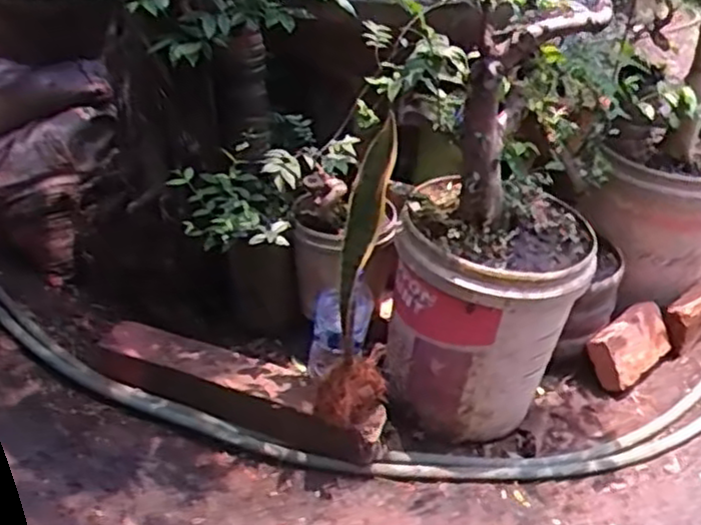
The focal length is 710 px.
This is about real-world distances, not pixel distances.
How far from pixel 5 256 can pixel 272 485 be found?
2.955ft

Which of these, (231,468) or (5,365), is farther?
(5,365)

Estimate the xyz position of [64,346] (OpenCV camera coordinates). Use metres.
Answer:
(-0.558, 0.163, 1.386)

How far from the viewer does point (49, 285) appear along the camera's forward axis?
1612 mm

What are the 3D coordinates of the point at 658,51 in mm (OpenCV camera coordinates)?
(589, -403, 1359)

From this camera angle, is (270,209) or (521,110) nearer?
(521,110)

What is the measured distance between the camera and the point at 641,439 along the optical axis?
4.144 ft

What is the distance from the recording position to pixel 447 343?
113.1 centimetres

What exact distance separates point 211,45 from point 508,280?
2.130 feet

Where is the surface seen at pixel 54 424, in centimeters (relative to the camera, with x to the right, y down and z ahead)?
(-50.8, 27.8, 122.0)

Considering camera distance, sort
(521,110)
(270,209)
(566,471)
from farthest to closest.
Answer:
(270,209) → (566,471) → (521,110)

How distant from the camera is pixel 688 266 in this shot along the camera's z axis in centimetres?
147.6

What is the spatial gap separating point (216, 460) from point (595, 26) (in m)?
0.881

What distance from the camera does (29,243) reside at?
1600mm

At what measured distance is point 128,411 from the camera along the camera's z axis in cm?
124.2

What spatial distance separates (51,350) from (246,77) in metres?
0.648

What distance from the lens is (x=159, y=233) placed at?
4.375 ft

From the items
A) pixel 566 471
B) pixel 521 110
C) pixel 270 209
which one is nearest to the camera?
pixel 521 110

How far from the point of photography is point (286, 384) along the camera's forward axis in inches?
47.15

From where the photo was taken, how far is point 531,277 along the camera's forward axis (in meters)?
1.031

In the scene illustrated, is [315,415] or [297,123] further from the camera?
[297,123]

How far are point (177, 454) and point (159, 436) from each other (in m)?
0.046

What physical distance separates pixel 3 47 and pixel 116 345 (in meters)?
0.893
